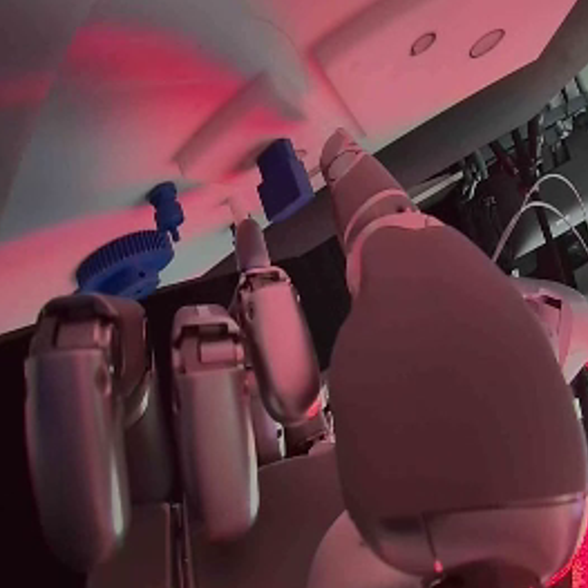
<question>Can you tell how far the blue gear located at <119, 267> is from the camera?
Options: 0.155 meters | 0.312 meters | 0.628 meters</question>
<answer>0.155 meters</answer>
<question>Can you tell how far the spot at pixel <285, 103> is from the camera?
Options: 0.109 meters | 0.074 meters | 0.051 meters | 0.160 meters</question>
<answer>0.109 meters</answer>
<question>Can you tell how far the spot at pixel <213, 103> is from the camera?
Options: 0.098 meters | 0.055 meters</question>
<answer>0.098 meters</answer>
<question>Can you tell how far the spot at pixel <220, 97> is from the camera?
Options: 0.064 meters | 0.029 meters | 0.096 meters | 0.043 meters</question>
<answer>0.096 meters</answer>
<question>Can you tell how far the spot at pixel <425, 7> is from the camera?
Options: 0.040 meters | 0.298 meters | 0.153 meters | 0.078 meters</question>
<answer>0.078 meters</answer>
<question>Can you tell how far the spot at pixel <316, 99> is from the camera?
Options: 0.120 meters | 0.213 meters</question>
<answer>0.120 meters</answer>
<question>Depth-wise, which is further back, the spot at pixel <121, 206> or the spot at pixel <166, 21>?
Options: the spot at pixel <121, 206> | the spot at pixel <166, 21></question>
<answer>the spot at pixel <121, 206></answer>
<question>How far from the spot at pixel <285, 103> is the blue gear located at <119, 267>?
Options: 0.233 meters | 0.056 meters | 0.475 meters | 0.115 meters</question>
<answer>0.115 meters</answer>
